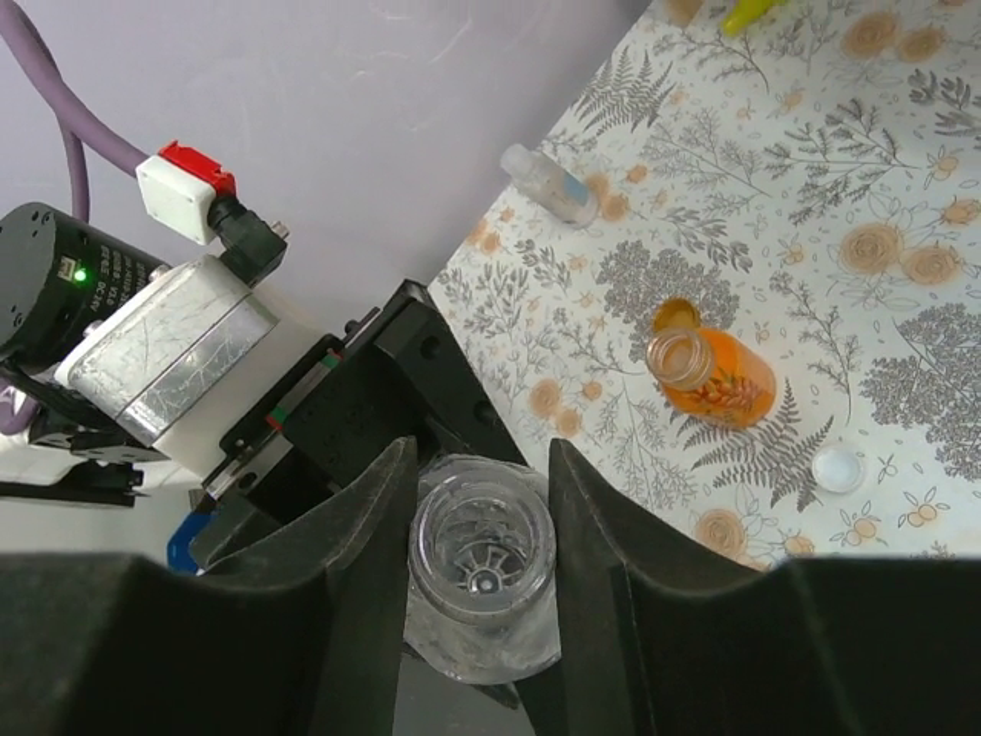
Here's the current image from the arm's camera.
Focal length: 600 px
If you crop this photo a little at a time from the top edge, which of the white cap located at (836,466) or the bottle located at (540,177) gets cut off first?
the bottle
To list the white cap located at (836,466) ahead of the bottle located at (540,177) when naming things across the image from one edge to the other, which edge, right or left, do you begin at?
right
With y measured downward from the top of the image, whose center has the lower y number, the bottle located at (540,177) or the white cap located at (836,466)?
the bottle
Starting your eye at the bottle located at (540,177) in the image and moving it to the white cap located at (836,466), does your gaze move right or left?
right
